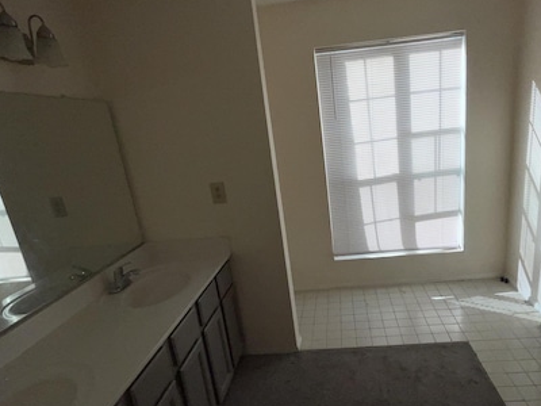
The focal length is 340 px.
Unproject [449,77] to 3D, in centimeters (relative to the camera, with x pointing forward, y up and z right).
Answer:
(264, 102, 148)

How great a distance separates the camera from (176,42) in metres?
2.08

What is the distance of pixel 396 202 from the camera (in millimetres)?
2967

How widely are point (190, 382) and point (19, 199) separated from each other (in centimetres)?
109

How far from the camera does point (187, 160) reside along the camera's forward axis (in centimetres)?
221

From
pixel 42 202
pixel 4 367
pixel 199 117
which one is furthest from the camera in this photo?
pixel 199 117

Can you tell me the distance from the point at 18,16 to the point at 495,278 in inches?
149

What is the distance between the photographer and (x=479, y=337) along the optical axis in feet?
7.09

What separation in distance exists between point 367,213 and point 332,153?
0.64m

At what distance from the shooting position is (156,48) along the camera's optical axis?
2.12m

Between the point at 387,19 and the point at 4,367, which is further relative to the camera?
the point at 387,19

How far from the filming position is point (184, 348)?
161 centimetres

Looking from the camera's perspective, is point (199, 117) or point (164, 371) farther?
point (199, 117)

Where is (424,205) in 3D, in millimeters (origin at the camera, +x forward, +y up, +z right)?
(2929, -24, 1432)

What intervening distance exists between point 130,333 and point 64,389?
0.94ft

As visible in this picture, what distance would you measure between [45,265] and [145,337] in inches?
23.2

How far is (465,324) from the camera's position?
7.66 ft

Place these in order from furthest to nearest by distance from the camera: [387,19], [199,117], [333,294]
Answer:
[333,294]
[387,19]
[199,117]

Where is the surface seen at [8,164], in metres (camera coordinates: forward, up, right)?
(1.57, 0.14, -1.05)

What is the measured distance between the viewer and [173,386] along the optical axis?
149cm

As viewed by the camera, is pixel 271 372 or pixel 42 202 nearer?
pixel 42 202

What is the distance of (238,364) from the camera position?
2346mm

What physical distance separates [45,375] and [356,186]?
2451 millimetres
